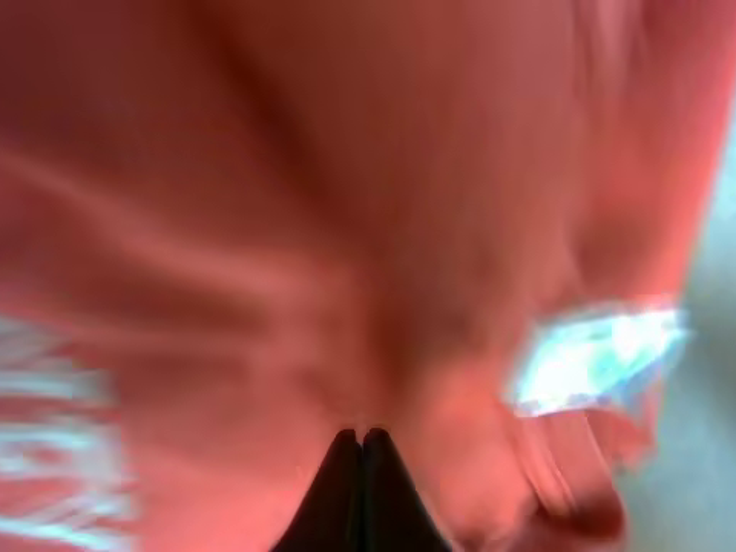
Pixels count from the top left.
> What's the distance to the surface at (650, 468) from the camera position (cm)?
19.4 centimetres
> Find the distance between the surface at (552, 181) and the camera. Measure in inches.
5.0 inches
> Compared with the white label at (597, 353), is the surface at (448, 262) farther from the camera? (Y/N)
N
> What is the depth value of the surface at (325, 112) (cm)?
10.8 centimetres
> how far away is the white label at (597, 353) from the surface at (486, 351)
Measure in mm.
40 millimetres
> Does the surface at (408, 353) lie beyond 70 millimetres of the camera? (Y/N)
Y
